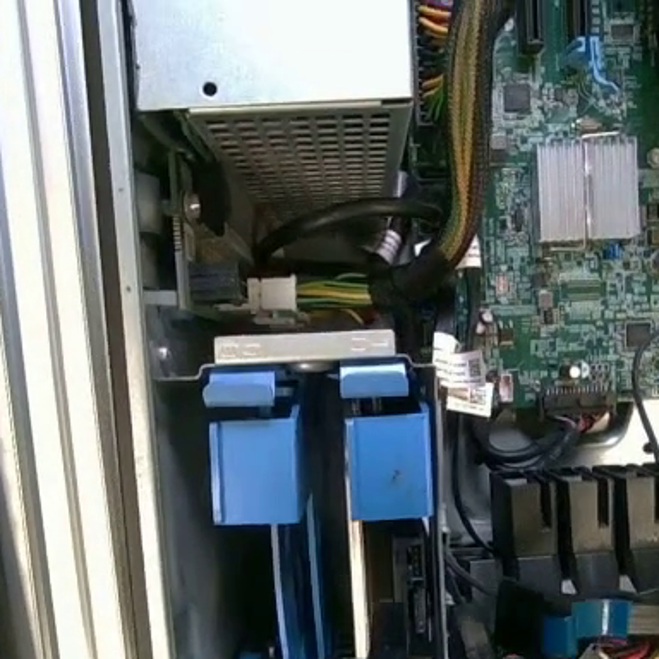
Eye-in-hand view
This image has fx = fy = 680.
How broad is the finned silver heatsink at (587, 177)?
4.5 centimetres.
